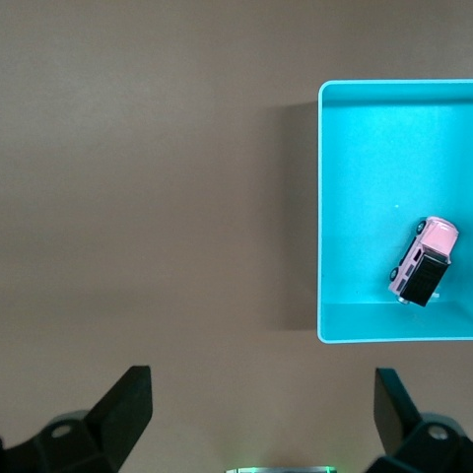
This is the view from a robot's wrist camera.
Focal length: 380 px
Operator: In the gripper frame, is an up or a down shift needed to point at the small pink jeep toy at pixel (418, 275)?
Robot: down
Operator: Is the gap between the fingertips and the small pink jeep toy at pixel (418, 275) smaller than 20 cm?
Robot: nope
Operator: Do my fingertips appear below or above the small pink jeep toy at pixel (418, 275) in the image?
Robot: below
